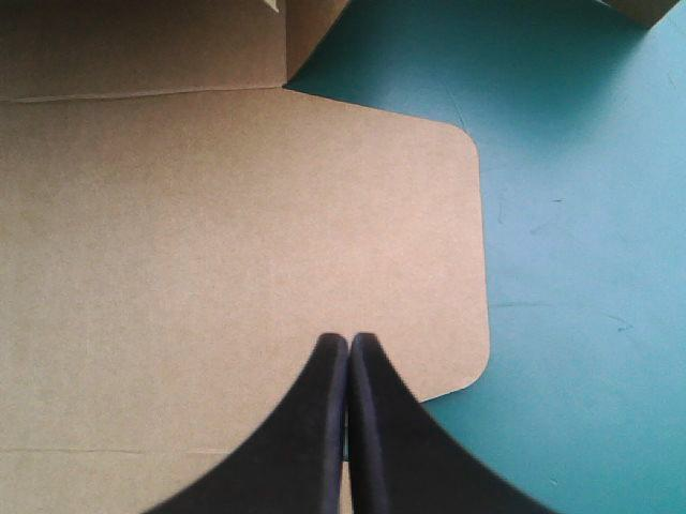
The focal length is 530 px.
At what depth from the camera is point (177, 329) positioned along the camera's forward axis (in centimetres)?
26.0

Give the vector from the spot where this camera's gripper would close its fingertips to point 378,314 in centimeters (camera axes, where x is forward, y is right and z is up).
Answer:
(12.7, 1.6, -0.7)

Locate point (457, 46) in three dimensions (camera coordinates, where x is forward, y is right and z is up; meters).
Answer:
(0.269, 0.058, 0.094)

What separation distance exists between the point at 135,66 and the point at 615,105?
0.246m

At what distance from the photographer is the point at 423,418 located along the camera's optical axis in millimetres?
84

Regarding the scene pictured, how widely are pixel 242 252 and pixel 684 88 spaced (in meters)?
0.224

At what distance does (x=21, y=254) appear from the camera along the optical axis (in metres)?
0.276

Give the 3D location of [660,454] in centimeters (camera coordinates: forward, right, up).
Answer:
(22.7, 13.6, -9.5)

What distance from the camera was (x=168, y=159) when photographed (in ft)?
0.907

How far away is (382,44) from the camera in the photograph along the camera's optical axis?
10.78 inches

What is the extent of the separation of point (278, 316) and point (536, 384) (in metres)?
0.122

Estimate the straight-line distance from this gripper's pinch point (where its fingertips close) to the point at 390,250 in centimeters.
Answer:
13.5

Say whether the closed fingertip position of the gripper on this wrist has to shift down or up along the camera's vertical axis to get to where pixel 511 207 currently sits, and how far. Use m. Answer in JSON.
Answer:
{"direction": "up", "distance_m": 0.044}

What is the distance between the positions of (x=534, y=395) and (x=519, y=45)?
0.551 feet

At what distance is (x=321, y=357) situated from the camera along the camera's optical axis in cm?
10.4

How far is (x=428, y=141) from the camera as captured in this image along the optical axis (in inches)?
10.27

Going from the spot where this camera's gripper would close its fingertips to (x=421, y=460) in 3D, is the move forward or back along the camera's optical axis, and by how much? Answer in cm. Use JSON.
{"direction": "back", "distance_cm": 5.1}

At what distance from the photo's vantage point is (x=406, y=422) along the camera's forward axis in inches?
3.23

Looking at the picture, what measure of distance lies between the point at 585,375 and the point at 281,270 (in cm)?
14.6

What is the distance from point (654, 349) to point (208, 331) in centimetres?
20.3

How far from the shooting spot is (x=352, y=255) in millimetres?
256

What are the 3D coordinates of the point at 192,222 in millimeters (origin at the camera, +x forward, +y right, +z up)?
(269, -76, 5)
